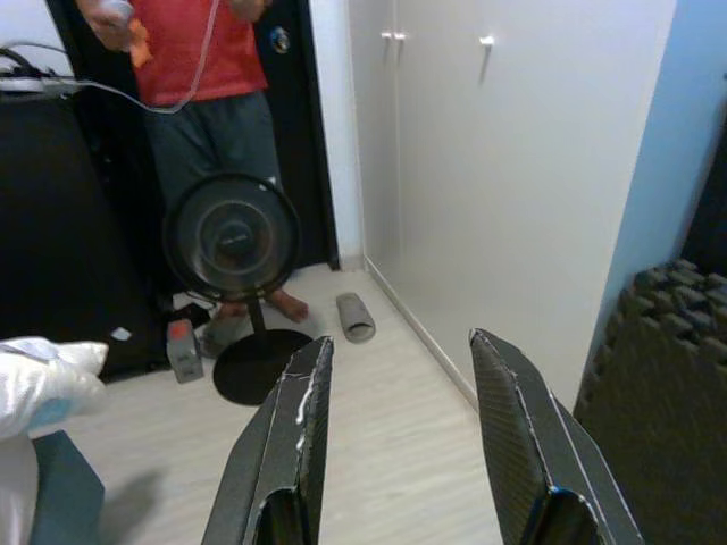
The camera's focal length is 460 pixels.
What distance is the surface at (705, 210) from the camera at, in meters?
0.656m or so.
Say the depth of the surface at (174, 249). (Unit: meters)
Looks like 1.157m.
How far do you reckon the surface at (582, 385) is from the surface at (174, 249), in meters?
My estimate is 0.958m.
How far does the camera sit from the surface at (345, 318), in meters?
1.559m, roughly.
